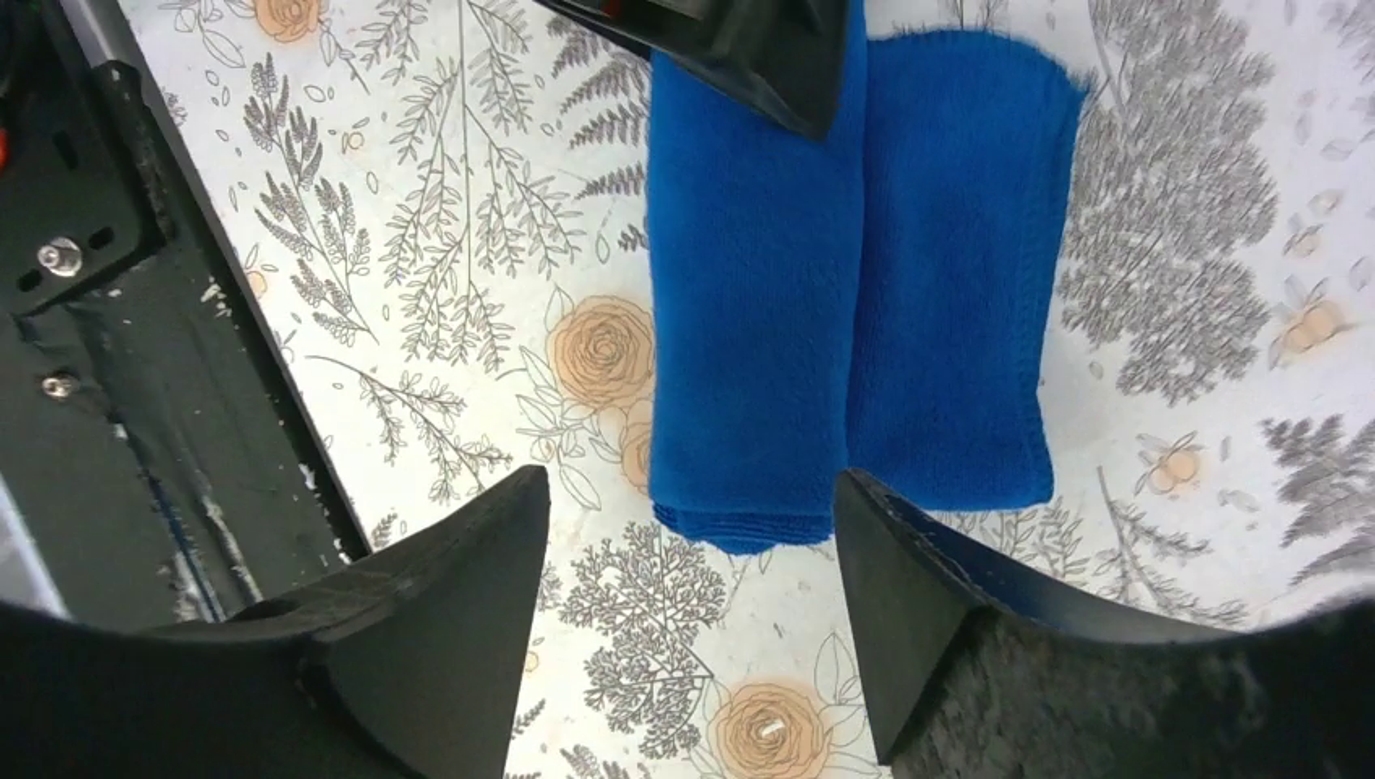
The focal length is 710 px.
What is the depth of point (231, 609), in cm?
27.0
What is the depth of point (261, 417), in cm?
26.4
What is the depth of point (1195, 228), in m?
0.220
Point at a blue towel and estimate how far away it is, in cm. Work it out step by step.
Position in the image: (756, 190)
Opposite edges: (650, 273), (856, 278)
Size in the image = √((856 - 650)² + (278 - 273)²) = 206 px
Physical size ≈ 5.9 cm
Distance = focal length × physical size / size in the image = 710 × 5.9 / 206 = 20.3 cm
